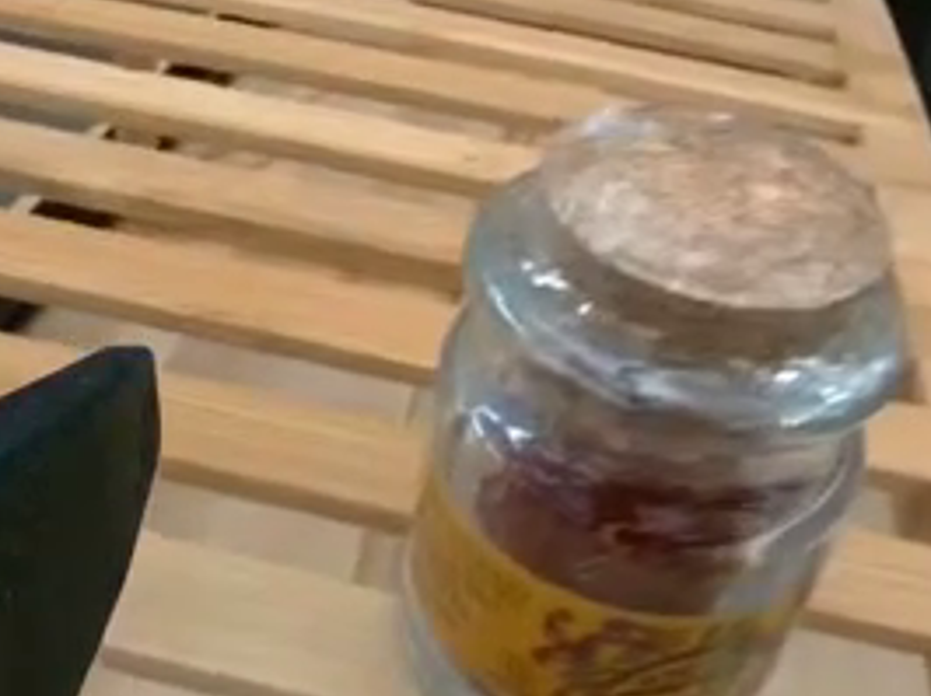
Q: From which side should air be blown at the cork stopper to move it toward the photo's middle, left or right?
A: right
Q: With sorted(objs, key=lambda o: o.x), would the cork stopper appear after or before a detection at the image's centre column?
A: after
Q: In photo terms, if a rope tied to the tan-lidded jar is pulled rightwards, does the tan-lidded jar move toward the centre or away from the centre?
A: away from the centre
